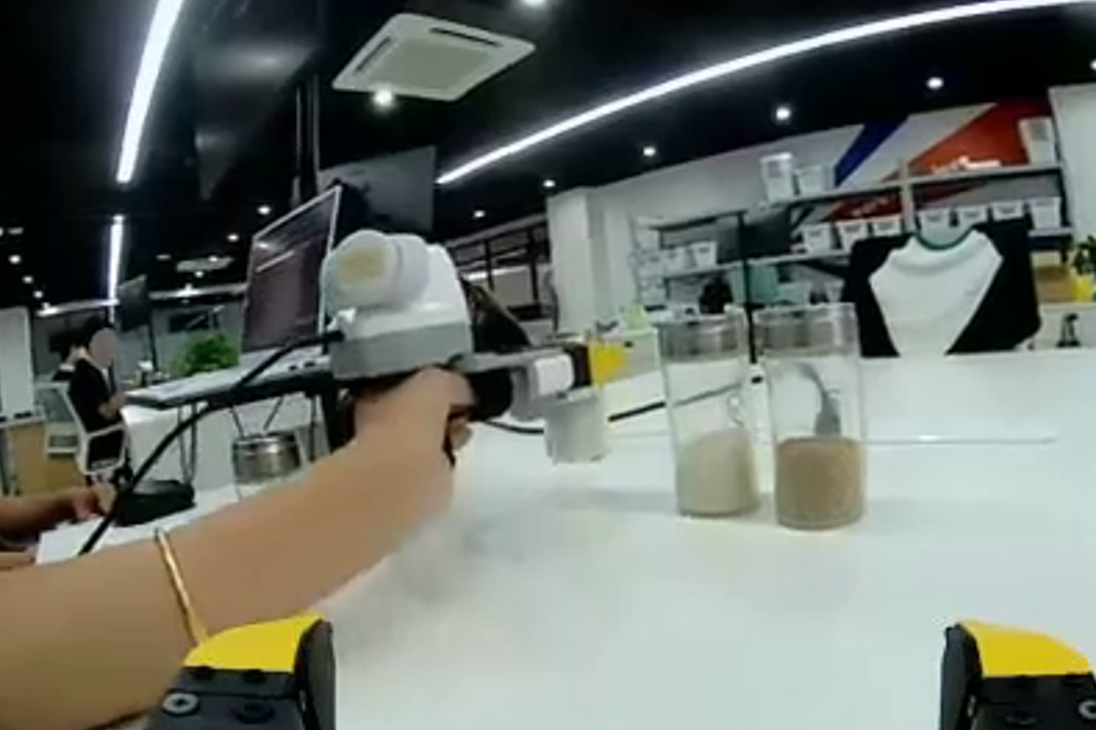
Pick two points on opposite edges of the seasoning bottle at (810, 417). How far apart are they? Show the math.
Physical span ~ 5.0 cm
Endpoints: (771, 421), (860, 413)
Span in pixels = sqrt((860 - 771)**2 + (421 - 413)**2) = 89 px
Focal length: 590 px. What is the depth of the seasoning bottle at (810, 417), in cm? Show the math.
Distance = focal length * physical span / span in pixels = 590 * 5.0 / 89 = 33.1 cm
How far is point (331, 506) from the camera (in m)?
0.228
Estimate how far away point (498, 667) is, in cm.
20.8
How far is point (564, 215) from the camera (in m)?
5.683
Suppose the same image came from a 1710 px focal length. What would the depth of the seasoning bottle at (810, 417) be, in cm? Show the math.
Distance = focal length * physical span / span in pixels = 1710 * 5.0 / 89 = 96.1 cm
